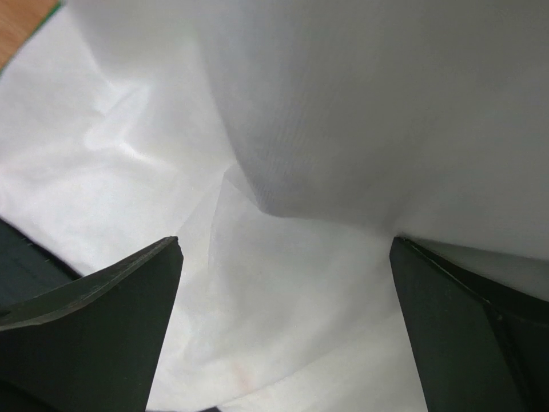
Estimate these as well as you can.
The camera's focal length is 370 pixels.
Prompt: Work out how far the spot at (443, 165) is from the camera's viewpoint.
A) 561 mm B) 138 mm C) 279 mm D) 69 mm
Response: B

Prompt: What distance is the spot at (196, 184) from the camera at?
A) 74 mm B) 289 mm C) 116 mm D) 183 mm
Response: D

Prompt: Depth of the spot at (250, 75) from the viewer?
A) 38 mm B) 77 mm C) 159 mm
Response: C

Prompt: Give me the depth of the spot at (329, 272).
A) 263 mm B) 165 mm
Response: B

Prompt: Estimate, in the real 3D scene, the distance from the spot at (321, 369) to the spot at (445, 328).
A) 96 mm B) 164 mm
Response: A

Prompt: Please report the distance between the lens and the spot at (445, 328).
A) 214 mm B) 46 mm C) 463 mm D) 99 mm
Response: D

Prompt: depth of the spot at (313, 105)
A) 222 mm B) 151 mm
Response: B

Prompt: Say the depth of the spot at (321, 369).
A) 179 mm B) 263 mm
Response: A

